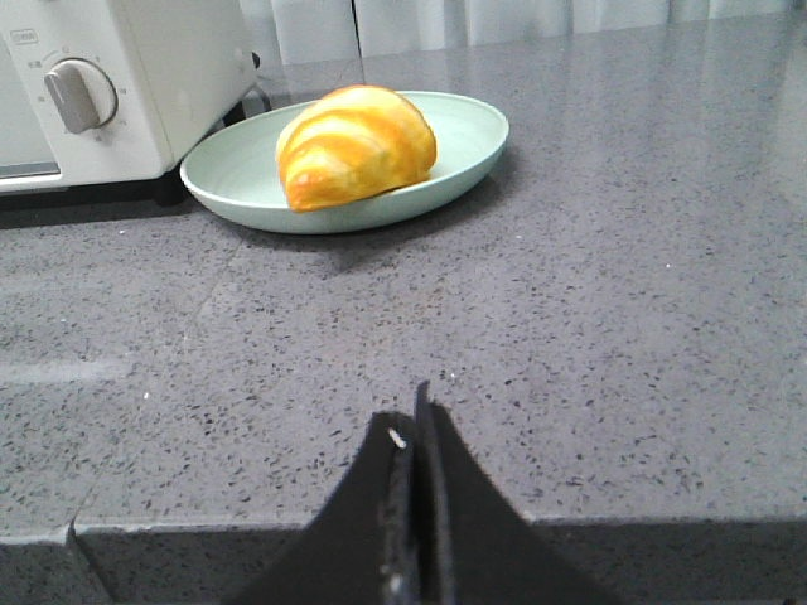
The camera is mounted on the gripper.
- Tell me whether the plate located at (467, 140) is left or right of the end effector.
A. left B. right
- B
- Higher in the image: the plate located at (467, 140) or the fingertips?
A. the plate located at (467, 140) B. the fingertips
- A
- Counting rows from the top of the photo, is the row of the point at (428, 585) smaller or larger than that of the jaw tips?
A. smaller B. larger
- B
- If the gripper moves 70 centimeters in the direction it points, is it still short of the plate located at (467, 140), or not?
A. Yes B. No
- B
